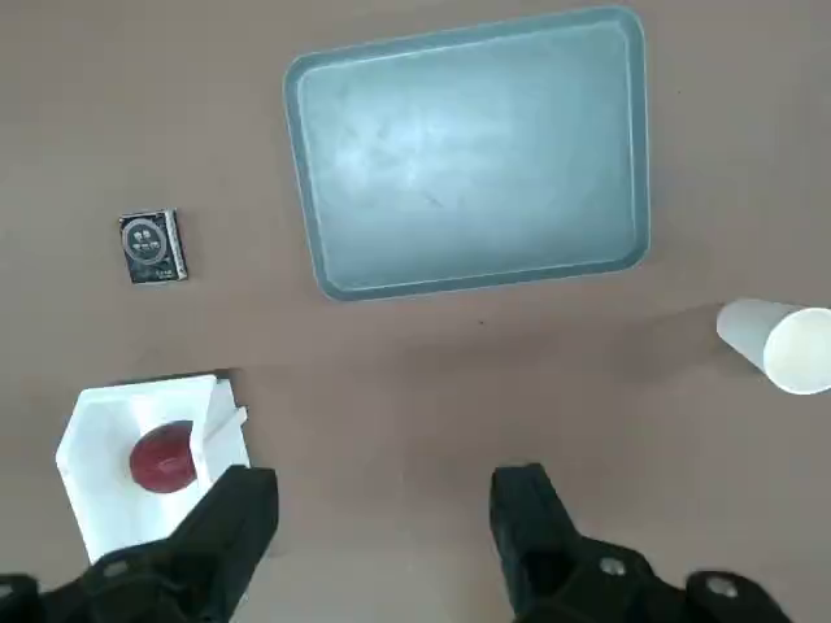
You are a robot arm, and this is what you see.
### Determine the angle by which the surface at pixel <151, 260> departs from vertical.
About 84 deg

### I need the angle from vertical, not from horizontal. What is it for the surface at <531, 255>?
About 89 deg

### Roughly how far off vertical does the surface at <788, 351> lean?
About 80 deg

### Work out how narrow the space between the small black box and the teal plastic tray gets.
About 13.5 cm

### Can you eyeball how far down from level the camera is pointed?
About 76 deg

